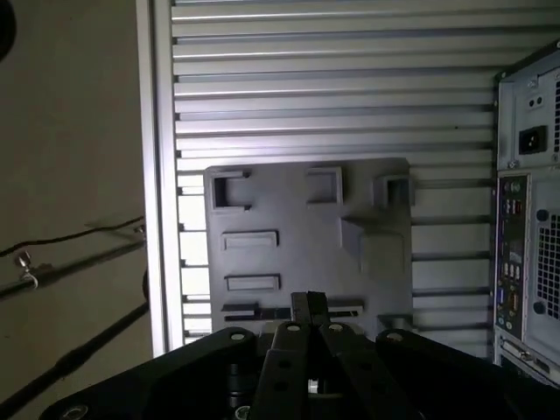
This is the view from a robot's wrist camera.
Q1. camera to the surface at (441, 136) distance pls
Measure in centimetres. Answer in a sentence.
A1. The camera sees the surface at (441, 136) at a depth of 36.5 cm.

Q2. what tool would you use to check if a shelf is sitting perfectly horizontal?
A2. a spirit level

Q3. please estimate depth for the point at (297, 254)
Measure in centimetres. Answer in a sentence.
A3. The point at (297, 254) has a depth from the camera of 36.8 cm.

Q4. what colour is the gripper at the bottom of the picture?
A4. black

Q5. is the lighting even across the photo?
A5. no, there's a bright glare on the metal slats toward the left while the corners are quite dark.

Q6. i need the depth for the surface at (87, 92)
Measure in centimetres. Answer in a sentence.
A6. The surface at (87, 92) sits 114.4 cm from the camera.

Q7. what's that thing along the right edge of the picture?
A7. it looks like the back of a desktop computer, with a power socket and a panel of ports.

